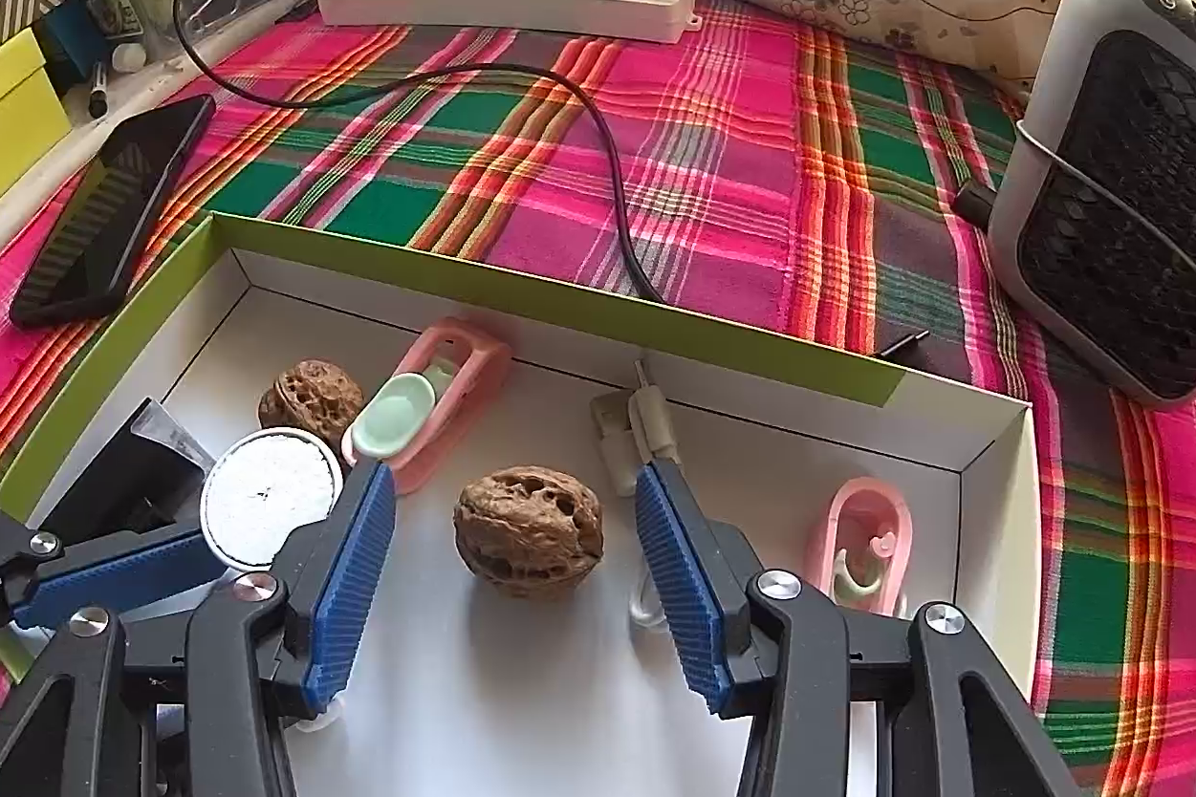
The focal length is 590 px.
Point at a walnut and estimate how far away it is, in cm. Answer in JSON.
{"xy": [527, 527], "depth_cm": 10.7}
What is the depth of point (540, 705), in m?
0.106
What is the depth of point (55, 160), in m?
0.320
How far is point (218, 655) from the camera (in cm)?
6.0
